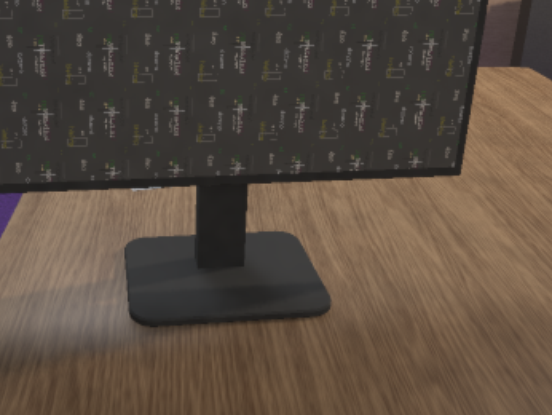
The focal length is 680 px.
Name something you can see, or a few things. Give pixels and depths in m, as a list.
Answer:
- monitor (216, 42): 0.678 m

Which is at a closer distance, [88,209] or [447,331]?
[447,331]

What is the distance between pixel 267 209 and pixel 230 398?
369 millimetres

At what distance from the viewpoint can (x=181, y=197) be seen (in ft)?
3.239

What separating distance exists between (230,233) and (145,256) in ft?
0.359

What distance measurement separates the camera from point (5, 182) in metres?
0.691

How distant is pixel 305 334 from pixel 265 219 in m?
0.243

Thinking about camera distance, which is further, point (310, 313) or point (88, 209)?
point (88, 209)

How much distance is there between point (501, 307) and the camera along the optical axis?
81.2cm

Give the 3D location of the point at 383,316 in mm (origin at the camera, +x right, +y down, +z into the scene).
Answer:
(111, 113, 776)

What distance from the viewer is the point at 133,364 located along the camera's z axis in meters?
0.669

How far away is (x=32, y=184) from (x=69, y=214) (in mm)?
219

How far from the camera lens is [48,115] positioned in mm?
669

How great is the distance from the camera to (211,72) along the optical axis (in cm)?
69.1

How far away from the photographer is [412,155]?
2.607 ft

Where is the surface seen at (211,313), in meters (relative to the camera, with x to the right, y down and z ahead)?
(-0.069, 0.109, 0.734)

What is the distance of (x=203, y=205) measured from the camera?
771 mm
